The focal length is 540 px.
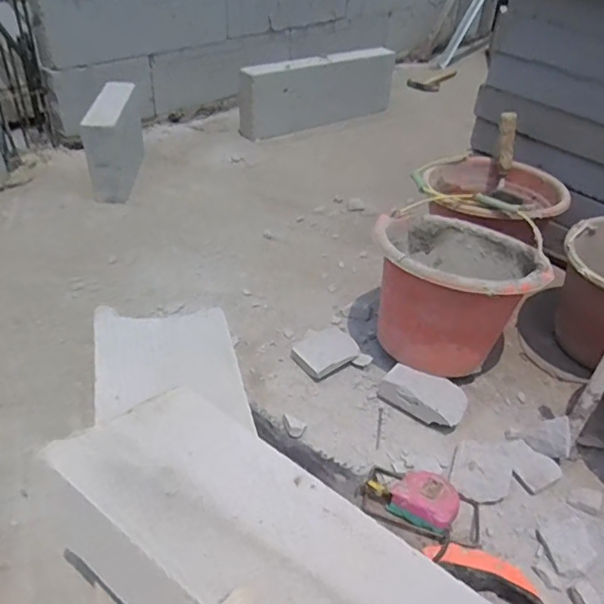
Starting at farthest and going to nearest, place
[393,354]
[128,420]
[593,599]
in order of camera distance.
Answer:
1. [393,354]
2. [593,599]
3. [128,420]

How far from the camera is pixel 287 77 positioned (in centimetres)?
164.5

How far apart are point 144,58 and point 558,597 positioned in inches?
62.96

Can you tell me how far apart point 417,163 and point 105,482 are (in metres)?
1.37

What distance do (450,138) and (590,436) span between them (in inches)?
44.47

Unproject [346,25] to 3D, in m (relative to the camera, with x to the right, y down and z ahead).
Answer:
(0.176, -1.090, 2.152)

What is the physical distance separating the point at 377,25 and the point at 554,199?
1495 millimetres

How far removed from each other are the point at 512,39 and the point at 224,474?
1070 mm

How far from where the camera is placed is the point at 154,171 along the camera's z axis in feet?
4.84

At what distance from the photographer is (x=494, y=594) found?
63.9 cm

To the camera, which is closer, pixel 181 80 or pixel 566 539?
pixel 566 539

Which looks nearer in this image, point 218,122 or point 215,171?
point 215,171

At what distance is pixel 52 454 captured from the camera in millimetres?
516

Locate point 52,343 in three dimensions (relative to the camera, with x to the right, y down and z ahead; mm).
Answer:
(-430, 71, 938)

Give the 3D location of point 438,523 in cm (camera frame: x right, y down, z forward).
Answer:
(16.8, 27.2, 66.8)

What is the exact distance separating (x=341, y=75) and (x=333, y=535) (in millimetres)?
1566

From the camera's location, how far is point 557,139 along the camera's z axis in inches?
45.05

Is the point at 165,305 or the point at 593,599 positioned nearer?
the point at 593,599

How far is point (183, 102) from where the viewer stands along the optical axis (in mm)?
1742

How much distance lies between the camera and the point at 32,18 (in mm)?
1338

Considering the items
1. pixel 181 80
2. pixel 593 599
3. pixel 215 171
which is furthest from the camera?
pixel 181 80

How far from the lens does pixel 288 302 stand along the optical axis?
1.07m

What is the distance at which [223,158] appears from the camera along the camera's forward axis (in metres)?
1.57
